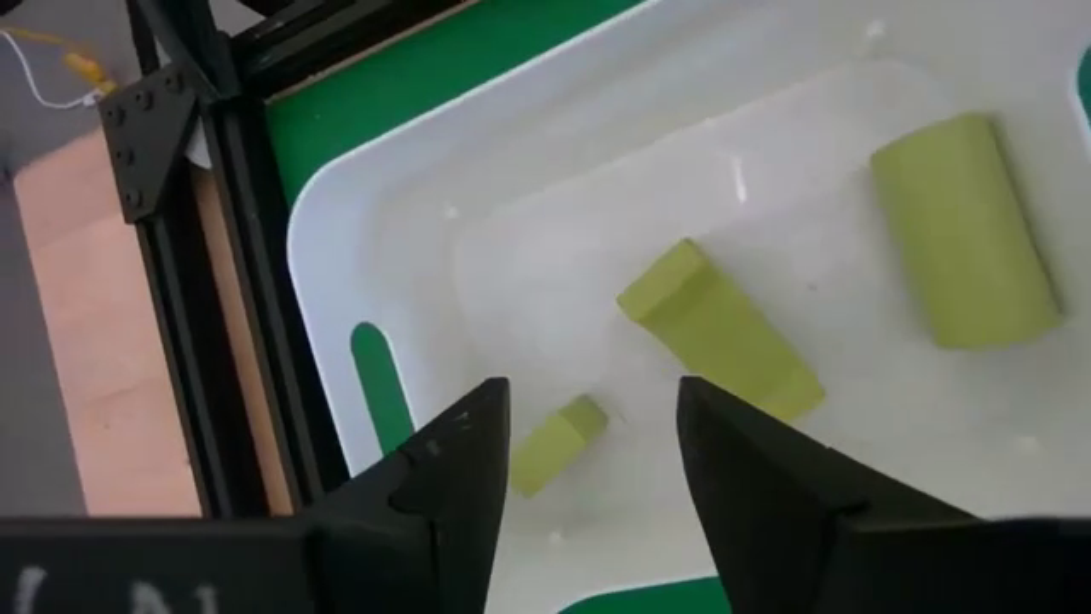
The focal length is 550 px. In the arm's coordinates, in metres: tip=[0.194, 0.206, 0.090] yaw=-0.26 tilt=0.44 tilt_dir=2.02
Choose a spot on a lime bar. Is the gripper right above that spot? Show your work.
Lime bar: at (684, 301)
Spot straight below the gripper: (655, 358)
Gap right in the picture: about 0.011 m
Gap up in the picture: about 0.021 m
Picture right, in the arm's axes = (cos(yaw), sin(yaw)) = (cos(-0.26), sin(-0.26)) = (0.966, -0.257)
Picture up, in the arm's axes = (-sin(yaw), cos(yaw)) = (0.257, 0.966)
Move = gap right * picture right + gap up * picture up = 0.011 * (0.966, -0.257) + 0.021 * (0.257, 0.966) = (0.016, 0.017) m
Goal = tip + move = (0.194, 0.206) + (0.016, 0.017) = (0.210, 0.223) m
Length of the move = sqrt(0.016^2 + 0.017^2) = 0.023 m
Lined up (within 0.02 m)? 0.023 >= 0.02, so no
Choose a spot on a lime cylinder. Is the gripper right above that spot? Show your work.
Lime cylinder: at (948, 202)
Spot straight below the gripper: (655, 358)
Gap right in the picture: about 0.082 m
Gap up in the picture: about 0.048 m
Picture right, in the arm's axes = (cos(yaw), sin(yaw)) = (cos(-0.26), sin(-0.26)) = (0.966, -0.257)
Picture up, in the arm's axes = (-sin(yaw), cos(yaw)) = (0.257, 0.966)
Move = gap right * picture right + gap up * picture up = 0.082 * (0.966, -0.257) + 0.048 * (0.257, 0.966) = (0.092, 0.025) m
Goal = tip + move = (0.194, 0.206) + (0.092, 0.025) = (0.286, 0.231) m
Length of the move = sqrt(0.092^2 + 0.025^2) = 0.095 m
Lined up (within 0.02 m)? 0.095 >= 0.02, so no
